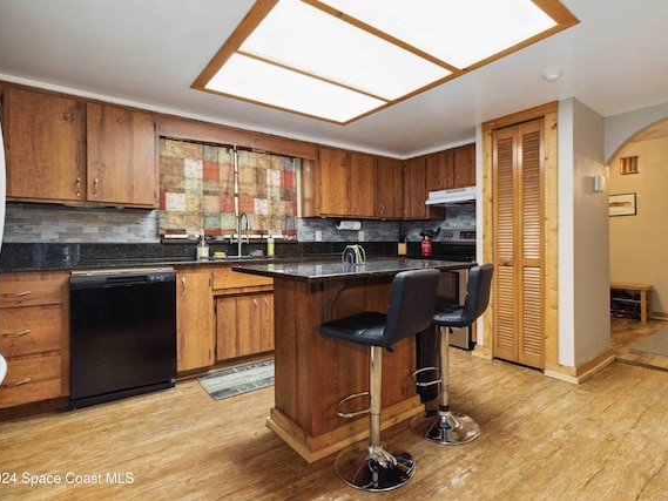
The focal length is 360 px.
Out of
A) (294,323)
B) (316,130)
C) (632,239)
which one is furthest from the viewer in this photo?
(632,239)

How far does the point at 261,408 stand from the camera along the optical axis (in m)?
2.54

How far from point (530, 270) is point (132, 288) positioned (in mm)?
3353

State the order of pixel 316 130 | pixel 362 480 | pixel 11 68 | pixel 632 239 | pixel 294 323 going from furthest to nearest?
pixel 632 239
pixel 316 130
pixel 11 68
pixel 294 323
pixel 362 480

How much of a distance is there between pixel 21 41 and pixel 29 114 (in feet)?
2.08

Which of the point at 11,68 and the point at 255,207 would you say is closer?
the point at 11,68

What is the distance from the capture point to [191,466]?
75.6 inches

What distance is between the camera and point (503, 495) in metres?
1.61

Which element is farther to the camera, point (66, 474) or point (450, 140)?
point (450, 140)

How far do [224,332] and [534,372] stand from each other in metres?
2.81

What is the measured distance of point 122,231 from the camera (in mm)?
3308

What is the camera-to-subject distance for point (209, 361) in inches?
126

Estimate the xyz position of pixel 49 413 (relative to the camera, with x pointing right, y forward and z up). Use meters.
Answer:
(-1.98, 2.59, -1.14)

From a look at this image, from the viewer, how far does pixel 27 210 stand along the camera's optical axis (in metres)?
2.94

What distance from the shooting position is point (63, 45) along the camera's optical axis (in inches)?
89.2

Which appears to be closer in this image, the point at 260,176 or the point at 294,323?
the point at 294,323

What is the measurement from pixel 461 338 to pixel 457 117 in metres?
2.25

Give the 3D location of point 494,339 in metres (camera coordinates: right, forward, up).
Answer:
(1.60, 3.48, -0.89)

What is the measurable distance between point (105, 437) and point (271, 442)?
104 centimetres

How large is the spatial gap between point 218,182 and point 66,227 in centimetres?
134

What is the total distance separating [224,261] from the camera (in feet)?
10.9

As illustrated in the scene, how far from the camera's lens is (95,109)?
2934mm

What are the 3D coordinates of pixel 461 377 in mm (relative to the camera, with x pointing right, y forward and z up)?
(1110, 3038, -1095)
